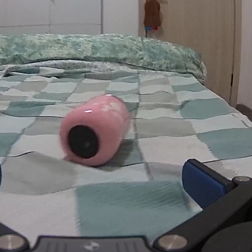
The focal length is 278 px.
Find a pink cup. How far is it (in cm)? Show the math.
Pixel: (95, 130)
Edge pixels: (81, 104), (111, 159)
Apparent size = sqrt((111 - 81)^2 + (159 - 104)^2) = 63 px
Physical size: about 8.2 cm
Distance = focal length * physical size / apparent size = 278 * 8.2 / 63 = 36.2 cm
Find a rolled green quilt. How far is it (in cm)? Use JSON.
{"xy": [32, 54], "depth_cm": 113.1}
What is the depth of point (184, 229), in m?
0.062
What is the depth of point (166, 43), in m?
1.234
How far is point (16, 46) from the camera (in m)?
1.189
